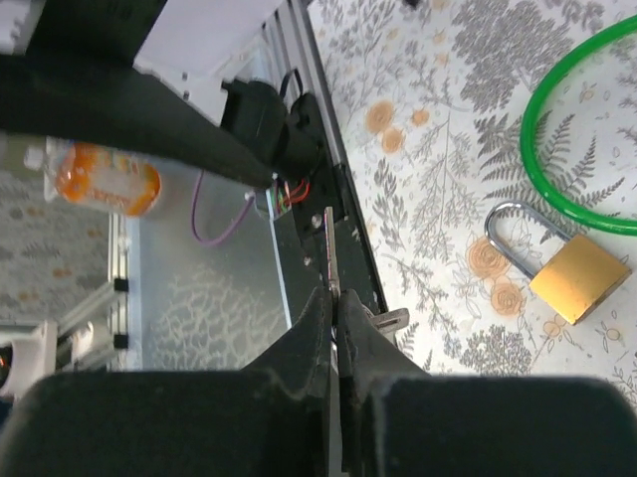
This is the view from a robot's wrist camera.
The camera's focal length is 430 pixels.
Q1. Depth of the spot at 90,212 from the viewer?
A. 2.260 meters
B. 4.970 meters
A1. A. 2.260 meters

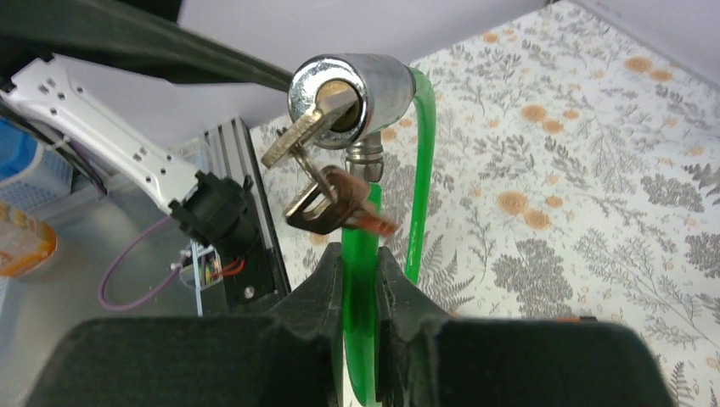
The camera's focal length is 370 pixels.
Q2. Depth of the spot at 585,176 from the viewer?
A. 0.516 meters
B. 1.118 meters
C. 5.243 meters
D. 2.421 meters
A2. A. 0.516 meters

